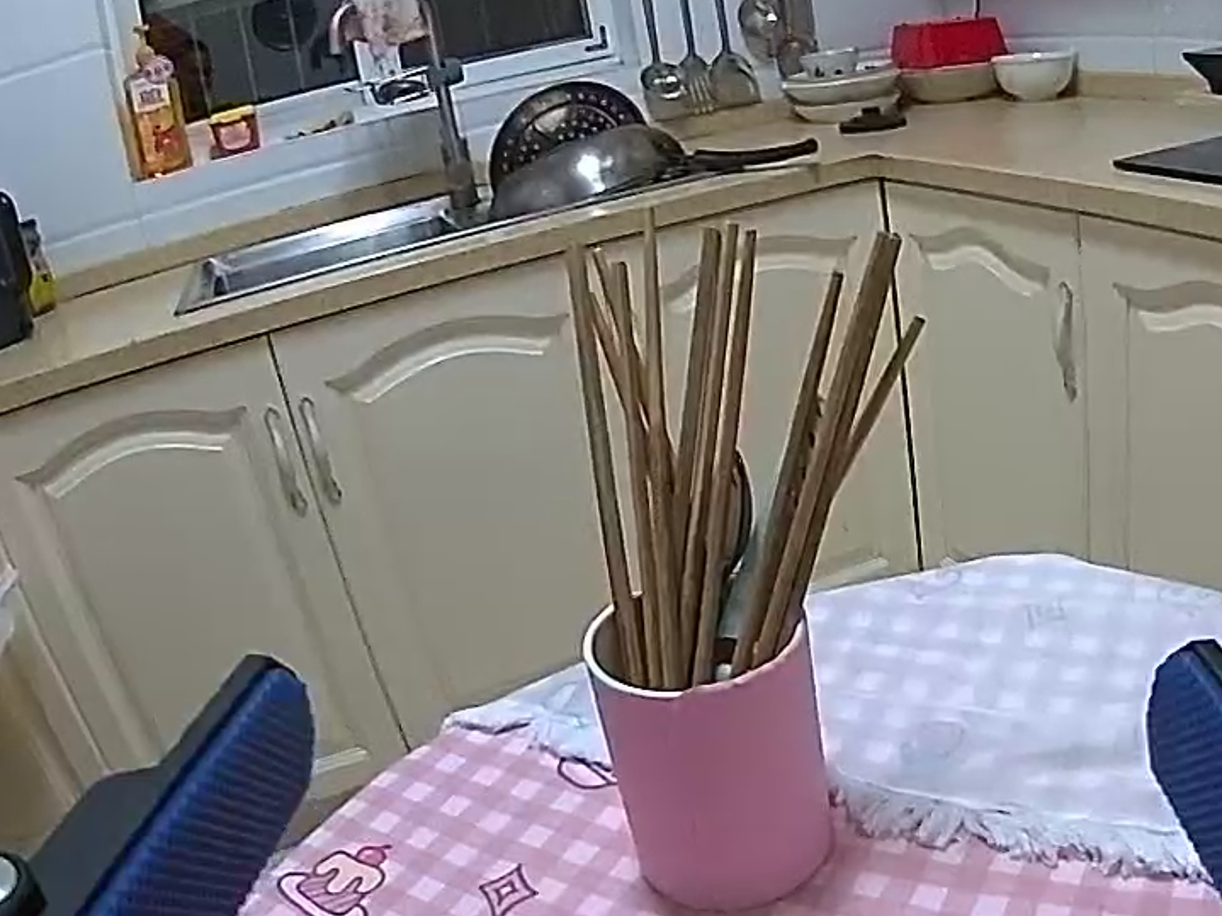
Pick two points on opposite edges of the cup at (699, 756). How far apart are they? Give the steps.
Real size ≈ 7.5 cm
Opposite edges: (613, 769), (820, 740)
Size in the image = √((820 − 613)² + (769 − 740)²) = 209 px
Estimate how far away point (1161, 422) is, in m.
1.085
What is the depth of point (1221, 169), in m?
1.027
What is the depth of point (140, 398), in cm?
111.2
